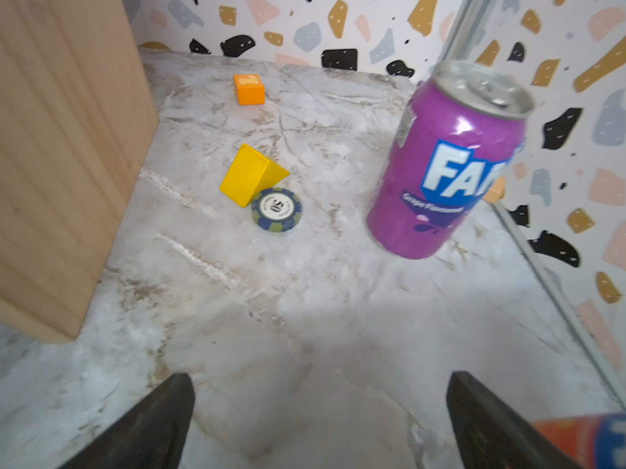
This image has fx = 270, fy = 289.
Does the end effector have to travel left to line up with the purple can at x=447, y=160? (Y/N)
N
From the fingertips, how far forward (along the gripper axis) is the purple can at x=447, y=160? Roughly is fine. Say it as you would aloud.
eight centimetres
